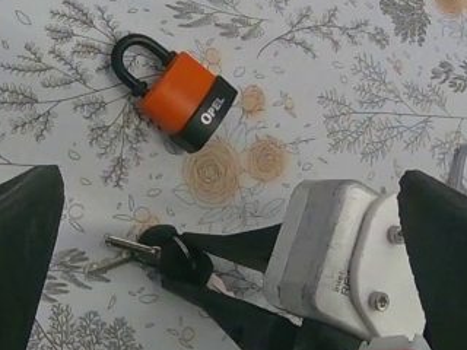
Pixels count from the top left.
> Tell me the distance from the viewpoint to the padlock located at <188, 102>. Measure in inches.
12.5
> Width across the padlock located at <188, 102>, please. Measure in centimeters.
4.2
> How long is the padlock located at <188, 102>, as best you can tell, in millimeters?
72
